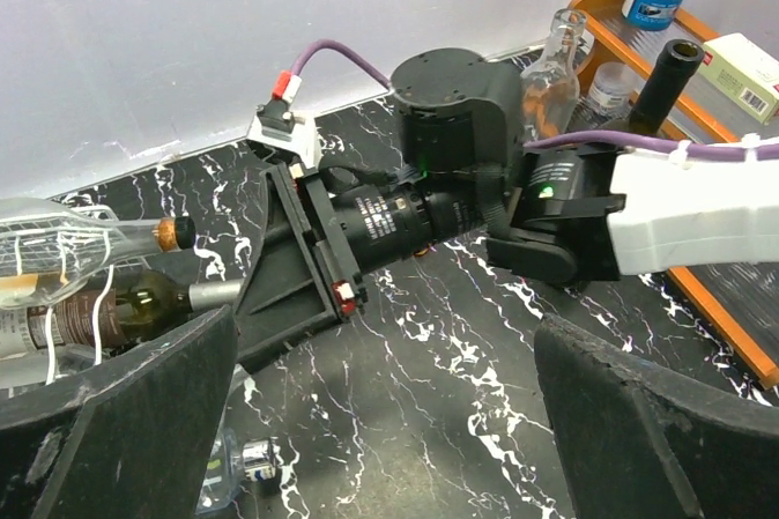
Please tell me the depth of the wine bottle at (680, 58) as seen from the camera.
0.366 m

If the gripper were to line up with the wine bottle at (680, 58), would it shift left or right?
right

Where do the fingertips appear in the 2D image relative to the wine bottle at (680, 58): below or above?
below

